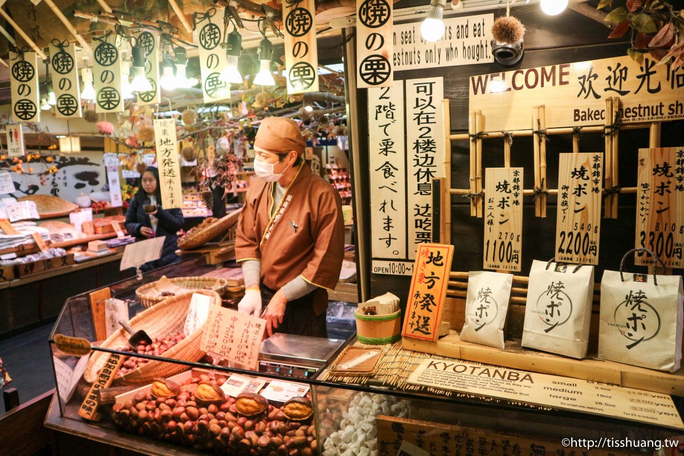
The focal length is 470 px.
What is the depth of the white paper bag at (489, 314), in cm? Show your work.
Edge pixels: (490, 271), (481, 344)
True span ≈ 34.9 cm
Span in pixels = √((490 − 481)² + (344 − 271)²) = 74 px
Distance = focal length × true span ÷ span in pixels = 470 × 34.9 ÷ 74 = 221.7 cm
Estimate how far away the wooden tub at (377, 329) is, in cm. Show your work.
Edge pixels: (356, 327), (400, 327)
True span ≈ 23.2 cm
Span in pixels = 400 − 356 = 44 px
Distance = focal length × true span ÷ span in pixels = 470 × 23.2 ÷ 44 = 247.8 cm
